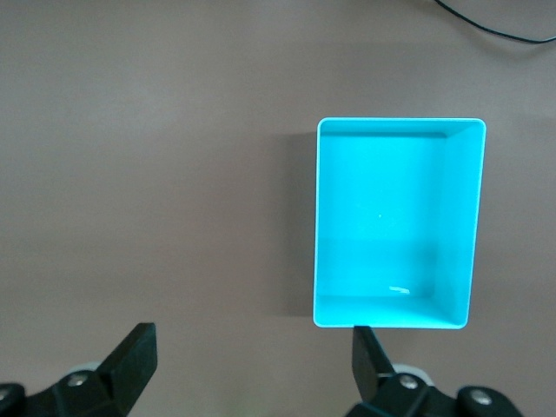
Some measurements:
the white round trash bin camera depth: not found
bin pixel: (393, 226)
